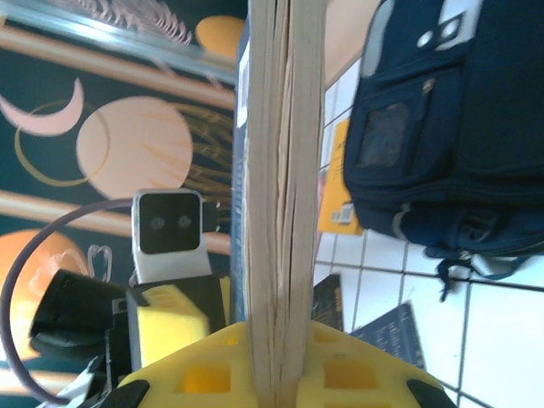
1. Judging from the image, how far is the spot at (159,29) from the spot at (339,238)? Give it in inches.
About 23.4 inches.
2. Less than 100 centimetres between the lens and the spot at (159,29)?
Yes.
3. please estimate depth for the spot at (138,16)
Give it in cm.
About 74.4 centimetres.
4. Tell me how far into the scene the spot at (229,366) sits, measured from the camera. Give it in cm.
About 6.7 centimetres.
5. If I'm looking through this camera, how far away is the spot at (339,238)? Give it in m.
About 0.608 metres.
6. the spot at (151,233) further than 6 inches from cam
Yes.
